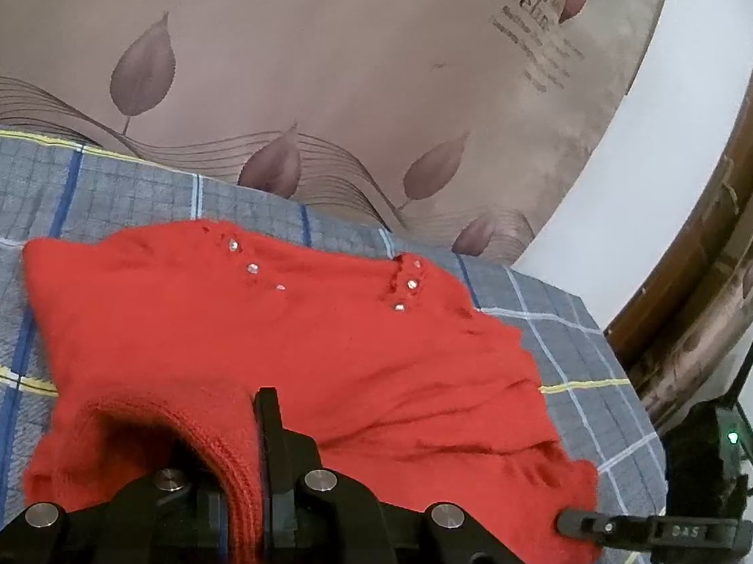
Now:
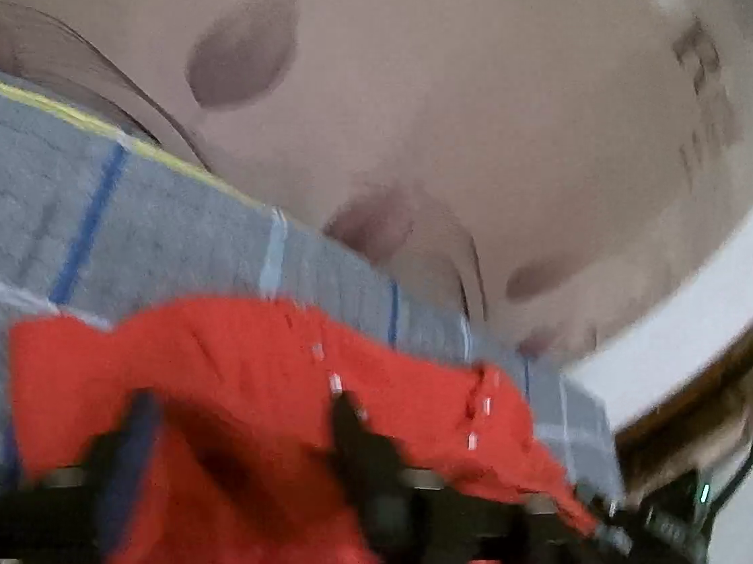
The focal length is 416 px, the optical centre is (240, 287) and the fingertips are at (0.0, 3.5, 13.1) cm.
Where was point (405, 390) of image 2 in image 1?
[322, 275]
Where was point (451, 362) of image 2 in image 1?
[370, 257]
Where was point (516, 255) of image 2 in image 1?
[401, 163]
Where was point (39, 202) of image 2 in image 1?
[29, 195]
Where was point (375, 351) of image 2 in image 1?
[290, 248]
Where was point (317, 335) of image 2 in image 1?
[231, 238]
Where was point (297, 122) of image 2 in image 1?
[190, 109]
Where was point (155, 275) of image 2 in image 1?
[113, 223]
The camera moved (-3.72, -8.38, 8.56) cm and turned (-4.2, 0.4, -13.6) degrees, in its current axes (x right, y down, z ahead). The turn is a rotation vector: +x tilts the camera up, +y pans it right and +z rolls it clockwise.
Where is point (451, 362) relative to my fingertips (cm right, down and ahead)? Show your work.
Same point in image 1: (370, 257)
Lens distortion: too large to triangulate
Depth by eye ≈ 29.1 cm
Right of the camera ≈ 16.5 cm
Down from the camera ≈ 5.9 cm
From the fingertips = (right, down, depth) − fingertips = (16.5, 5.9, 29.1) − (0.0, 3.5, 13.1) = (16.5, 2.4, 16.0) cm
If I closed now, would that point be between the fingertips? no
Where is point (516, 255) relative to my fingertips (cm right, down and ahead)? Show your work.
Same point in image 1: (401, 163)
Lens distortion: too large to triangulate
Depth by eye ≈ 26.9 cm
Right of the camera ≈ 21.4 cm
Down from the camera ≈ -2.5 cm
From the fingertips = (right, down, depth) − fingertips = (21.4, -2.5, 26.9) − (0.0, 3.5, 13.1) = (21.4, -6.0, 13.8) cm
If I closed now, would that point be between the fingertips? no
